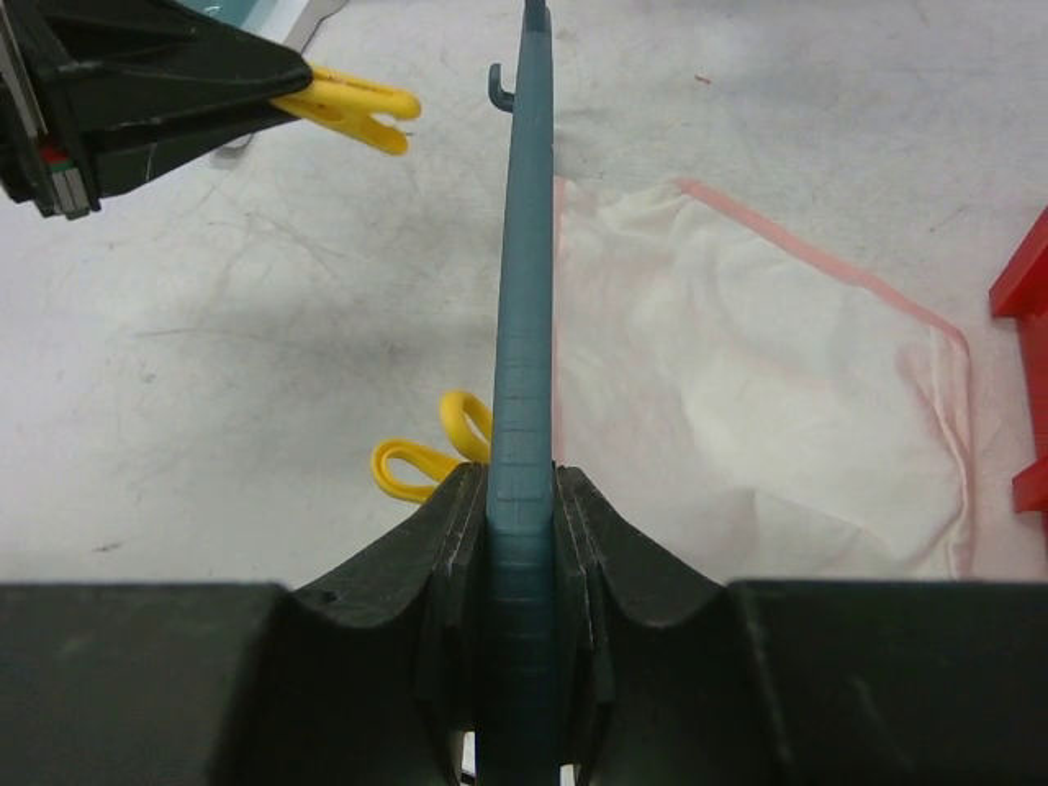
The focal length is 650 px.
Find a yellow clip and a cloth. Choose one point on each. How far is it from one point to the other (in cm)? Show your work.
Yellow clip: at (339, 102), depth ~ 23.8 cm
Cloth: at (762, 405), depth ~ 29.3 cm
Gap in the image plane ~ 21.0 cm
Depth gap = 29.3 - 23.8 = 5.5 cm
Total distance = sqrt(gap in the image plane**2 + depth gap**2) = sqrt(21.0**2 + 5.5**2) = 21.7 cm
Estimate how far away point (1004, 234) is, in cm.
30.0
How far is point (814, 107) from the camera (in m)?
0.362
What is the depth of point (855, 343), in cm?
29.5
